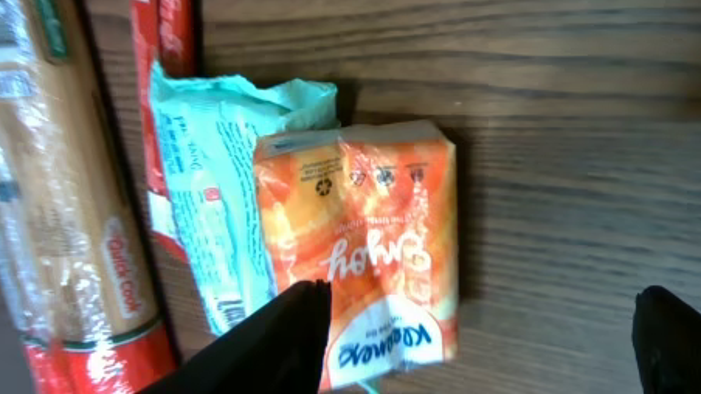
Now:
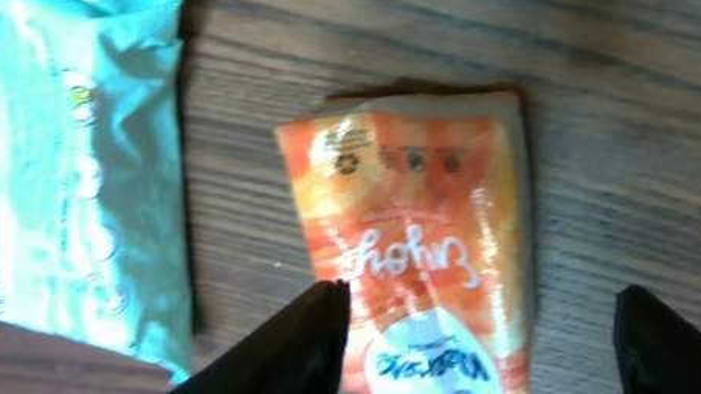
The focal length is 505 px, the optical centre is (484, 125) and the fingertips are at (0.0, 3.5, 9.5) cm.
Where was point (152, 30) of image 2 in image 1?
[320, 116]
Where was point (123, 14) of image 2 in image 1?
[300, 109]
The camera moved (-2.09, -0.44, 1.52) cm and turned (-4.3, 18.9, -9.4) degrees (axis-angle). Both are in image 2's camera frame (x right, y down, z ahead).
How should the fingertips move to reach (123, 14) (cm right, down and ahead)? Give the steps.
Same point in image 1: (300, 109)
Lens distortion: small, but there's too little parallax to triangulate reliably
Depth ~ 10.8 cm
Right of the camera = (x - centre x) * depth / focal length = (123 - 484) * 10.8 / 505 = -7.7 cm
Down from the camera = (y - centre y) * depth / focal length = (14 - 125) * 10.8 / 505 = -2.4 cm
From the fingertips = (right, down, depth) - fingertips = (-7.7, -2.4, 10.8) - (0.0, 3.5, 9.5) = (-7.7, -5.9, 1.3) cm
If I closed now, would that point be between the fingertips? no
